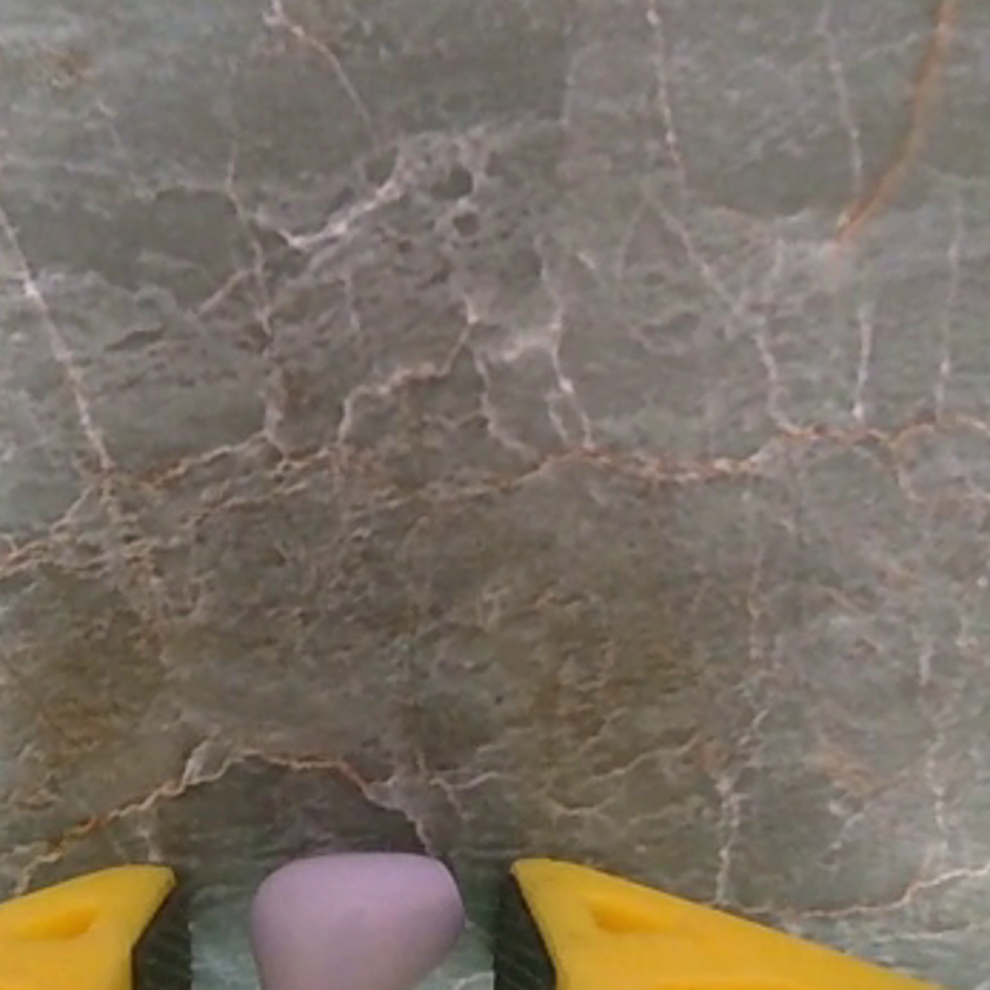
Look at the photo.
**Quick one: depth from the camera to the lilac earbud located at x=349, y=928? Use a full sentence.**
The distance between the lens and the lilac earbud located at x=349, y=928 is 8.7 cm.

